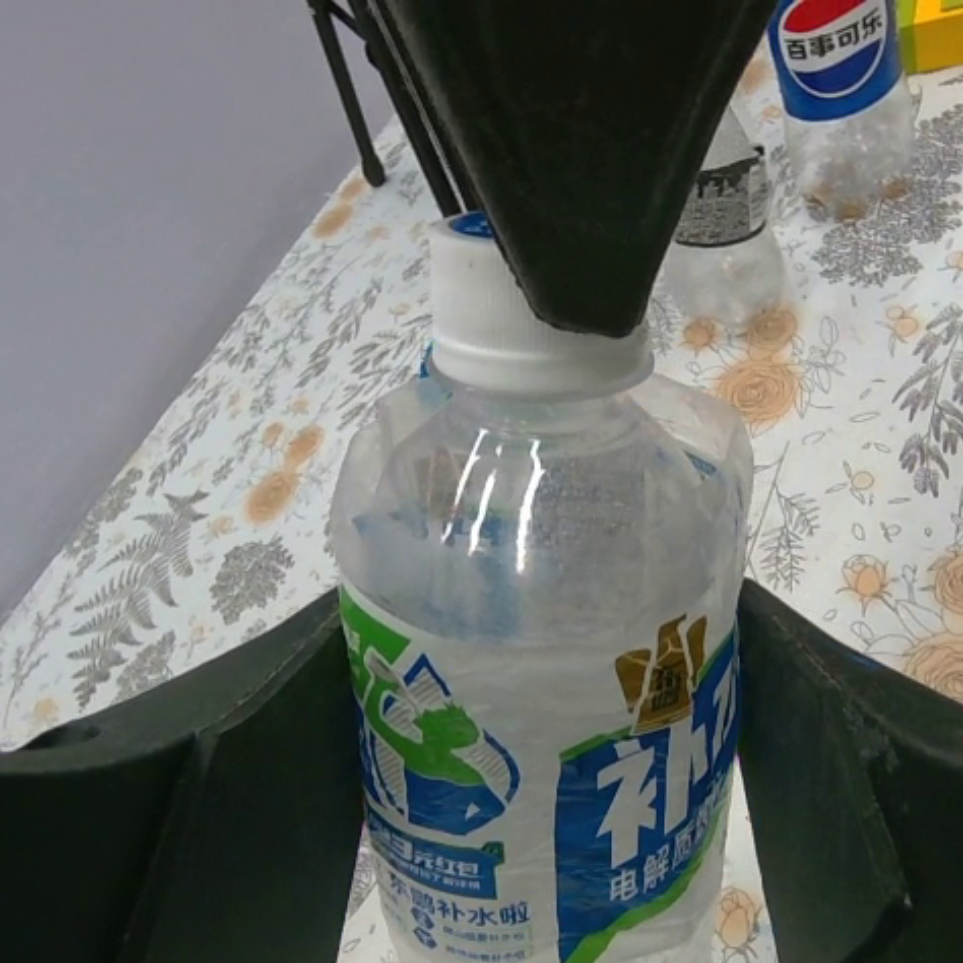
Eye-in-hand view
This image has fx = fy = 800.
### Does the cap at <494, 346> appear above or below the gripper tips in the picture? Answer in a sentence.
The cap at <494, 346> appears above the gripper tips in the picture.

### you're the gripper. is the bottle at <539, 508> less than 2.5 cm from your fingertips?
no

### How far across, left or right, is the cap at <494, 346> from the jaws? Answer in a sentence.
For the fingers to line up with the cap at <494, 346>, the hand should shift 0.8 cm left.

